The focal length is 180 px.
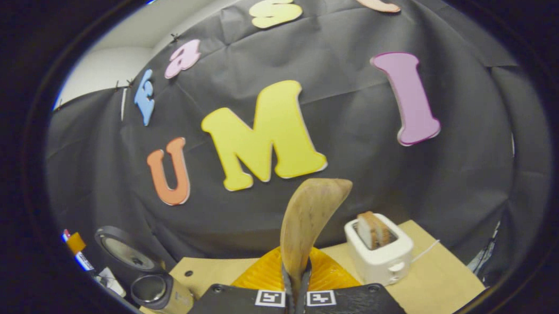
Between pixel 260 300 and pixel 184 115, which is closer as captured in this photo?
pixel 260 300

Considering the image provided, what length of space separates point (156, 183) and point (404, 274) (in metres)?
1.049

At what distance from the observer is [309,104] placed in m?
0.450

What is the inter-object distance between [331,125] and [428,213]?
48.8cm

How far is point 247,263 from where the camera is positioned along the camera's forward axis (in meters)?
0.589

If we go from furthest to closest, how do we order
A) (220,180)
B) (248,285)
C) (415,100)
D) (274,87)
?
(220,180), (274,87), (415,100), (248,285)

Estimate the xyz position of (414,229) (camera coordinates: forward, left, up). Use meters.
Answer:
(0.425, -0.473, -0.268)

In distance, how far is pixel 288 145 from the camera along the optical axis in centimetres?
48.0

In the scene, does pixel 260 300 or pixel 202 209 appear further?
pixel 202 209

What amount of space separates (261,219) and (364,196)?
1.099 feet

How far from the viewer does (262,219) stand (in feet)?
1.776

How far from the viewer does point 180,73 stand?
1.984 feet

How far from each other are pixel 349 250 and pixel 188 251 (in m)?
0.816

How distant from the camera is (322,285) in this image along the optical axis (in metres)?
0.068

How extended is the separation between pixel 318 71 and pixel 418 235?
2.180 ft

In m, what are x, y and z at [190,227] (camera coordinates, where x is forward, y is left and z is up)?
(0.648, 0.406, -0.337)

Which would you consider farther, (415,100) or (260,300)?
(415,100)

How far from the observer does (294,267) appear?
0.272 ft

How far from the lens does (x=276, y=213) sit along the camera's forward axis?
20.64 inches

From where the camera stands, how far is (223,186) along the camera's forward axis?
57.8 cm

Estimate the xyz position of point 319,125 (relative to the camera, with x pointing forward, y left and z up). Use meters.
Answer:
(0.447, -0.104, 0.096)

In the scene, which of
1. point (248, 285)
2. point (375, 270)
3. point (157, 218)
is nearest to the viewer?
point (248, 285)

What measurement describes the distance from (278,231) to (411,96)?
2.028 ft
